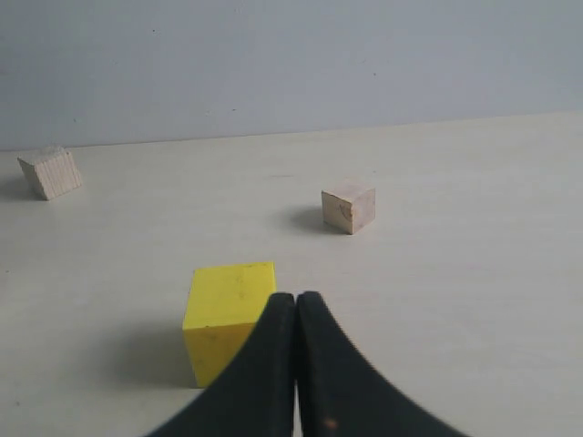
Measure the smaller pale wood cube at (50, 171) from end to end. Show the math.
Real size ~ 6.3 cm
Endpoints: (41, 149), (60, 194)
Apparent size = sqrt((60 - 41)**2 + (194 - 149)**2) = 49 px
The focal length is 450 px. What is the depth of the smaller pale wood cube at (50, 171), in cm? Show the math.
Distance from the camera = focal length * real size / apparent size = 450 * 6.3 / 49 = 57.9 cm
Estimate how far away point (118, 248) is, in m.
0.473
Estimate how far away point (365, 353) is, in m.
0.333
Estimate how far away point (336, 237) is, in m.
0.455
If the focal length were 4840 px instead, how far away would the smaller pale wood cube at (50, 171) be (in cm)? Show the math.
Distance from the camera = focal length * real size / apparent size = 4840 * 6.3 / 49 = 622.3 cm
